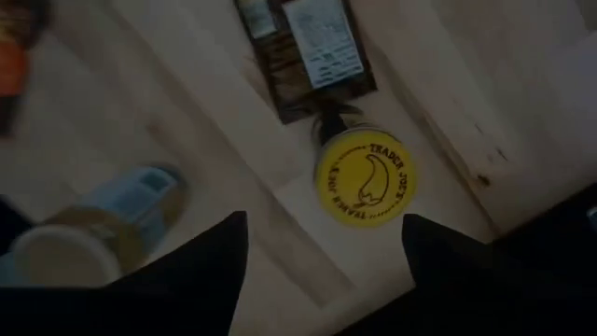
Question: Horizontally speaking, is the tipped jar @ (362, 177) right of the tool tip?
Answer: yes

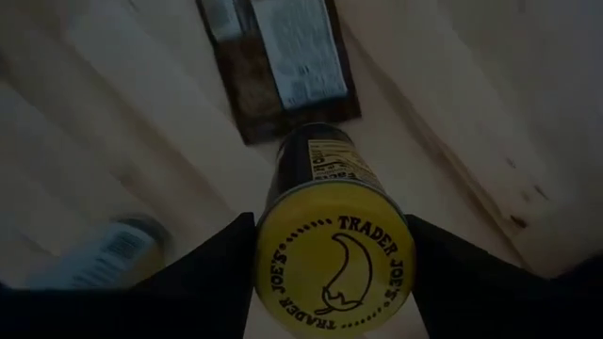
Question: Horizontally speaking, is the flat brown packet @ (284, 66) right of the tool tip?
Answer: no

